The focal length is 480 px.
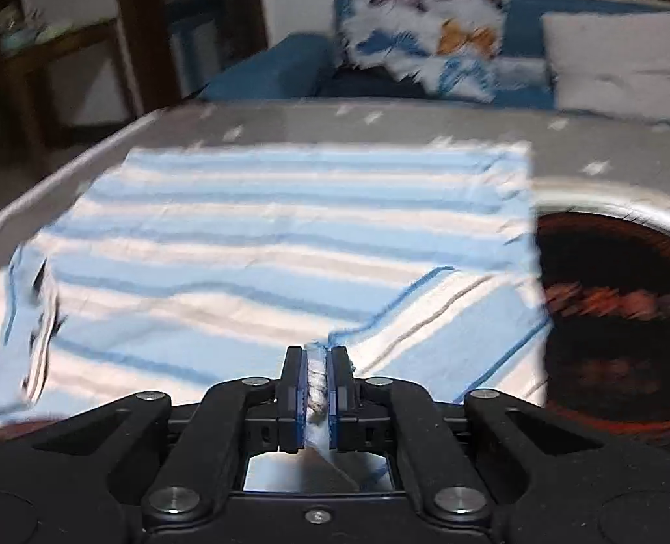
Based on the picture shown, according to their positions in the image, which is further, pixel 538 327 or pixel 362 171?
pixel 362 171

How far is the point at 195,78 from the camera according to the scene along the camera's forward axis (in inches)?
119.66

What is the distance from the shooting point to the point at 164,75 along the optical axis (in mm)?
2472

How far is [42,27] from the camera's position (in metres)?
1.838

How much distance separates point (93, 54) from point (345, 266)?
2.708m

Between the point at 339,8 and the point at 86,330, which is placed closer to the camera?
the point at 86,330

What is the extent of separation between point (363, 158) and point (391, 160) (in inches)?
1.11

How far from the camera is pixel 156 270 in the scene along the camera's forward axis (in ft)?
1.099

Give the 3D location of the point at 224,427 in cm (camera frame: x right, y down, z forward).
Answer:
(-1.9, 2.8, 8.1)

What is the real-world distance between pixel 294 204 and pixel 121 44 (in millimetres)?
2439

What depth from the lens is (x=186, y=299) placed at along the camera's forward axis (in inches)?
11.80

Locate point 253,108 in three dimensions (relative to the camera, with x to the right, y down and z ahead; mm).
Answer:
(-112, -224, 639)

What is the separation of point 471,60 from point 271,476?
1.660 meters

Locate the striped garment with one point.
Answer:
[253,237]

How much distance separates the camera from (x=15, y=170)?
250.6 centimetres

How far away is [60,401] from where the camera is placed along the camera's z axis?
237 millimetres

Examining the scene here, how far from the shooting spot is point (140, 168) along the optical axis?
1.614ft

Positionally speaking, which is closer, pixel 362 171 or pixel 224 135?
pixel 362 171
